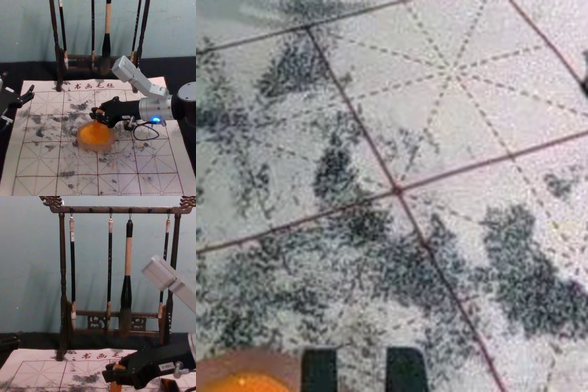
How far back from the lens is the point at (338, 330)? (in cm) No need to be exact.
Answer:
The point at (338, 330) sits 26 cm from the camera.
Looking at this photo, what's the depth of the point at (334, 241)? (in cm) No need to be exact.
Answer:
The point at (334, 241) has a depth from the camera of 28 cm.
The point at (400, 292) and the point at (319, 72): which is further from the camera?
Answer:
Comparing the point at (319, 72) and the point at (400, 292), the more distant object is the point at (319, 72).
Estimate the camera's range to the point at (449, 220). (in cm) No need to be exact.
Answer:
In camera coordinates, the point at (449, 220) has a depth of 29 cm.
Report the depth value at the point at (523, 385). (in cm) No need to be exact.
Answer:
In this image, the depth of the point at (523, 385) is roughly 25 cm.
what is distance of the point at (330, 144) to the camera
(in cm) No need to be exact.
Answer:
The estimated depth of the point at (330, 144) from the camera is 30 cm.
How far off is the point at (523, 385) from the point at (400, 292)? (in cm) No need to be exact.
Answer:
The segment joining the point at (400, 292) and the point at (523, 385) has a length of 5 cm.
